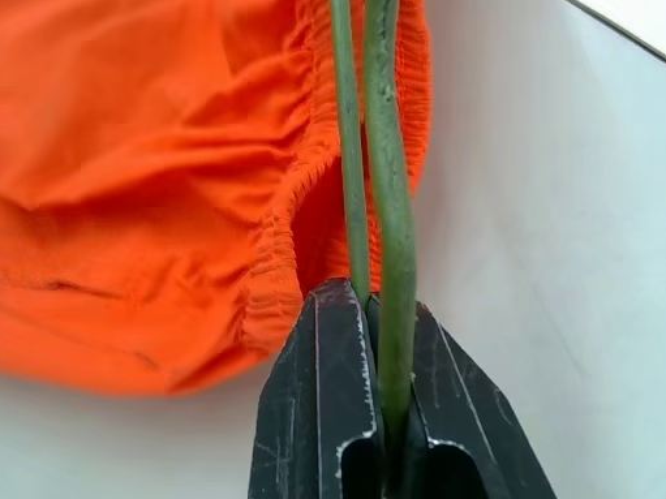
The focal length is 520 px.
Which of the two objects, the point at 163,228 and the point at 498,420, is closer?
the point at 498,420

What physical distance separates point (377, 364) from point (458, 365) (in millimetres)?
11

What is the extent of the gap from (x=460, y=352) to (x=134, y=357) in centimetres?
10.0

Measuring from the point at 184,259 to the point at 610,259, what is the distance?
0.431ft

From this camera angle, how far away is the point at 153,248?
15.4 centimetres

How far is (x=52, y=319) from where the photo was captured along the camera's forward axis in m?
0.151

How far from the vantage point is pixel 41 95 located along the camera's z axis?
173mm

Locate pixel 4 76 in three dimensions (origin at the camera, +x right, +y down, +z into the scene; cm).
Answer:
(-11.6, -6.1, 17.9)

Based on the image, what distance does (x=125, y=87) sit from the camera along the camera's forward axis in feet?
0.553

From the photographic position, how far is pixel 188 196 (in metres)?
0.151

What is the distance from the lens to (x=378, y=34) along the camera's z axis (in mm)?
65

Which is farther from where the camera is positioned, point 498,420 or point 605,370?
point 605,370

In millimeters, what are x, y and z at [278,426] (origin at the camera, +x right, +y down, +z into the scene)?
(-7, 21, 60)

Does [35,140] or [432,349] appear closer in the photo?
[432,349]

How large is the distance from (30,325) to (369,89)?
5.38 inches

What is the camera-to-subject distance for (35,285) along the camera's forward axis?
15.8 cm

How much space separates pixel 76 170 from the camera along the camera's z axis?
0.163 metres

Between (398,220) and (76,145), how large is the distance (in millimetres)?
141

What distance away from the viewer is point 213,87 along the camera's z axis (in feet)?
0.518

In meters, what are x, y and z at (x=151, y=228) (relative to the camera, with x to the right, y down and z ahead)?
(-0.055, -0.006, 0.155)
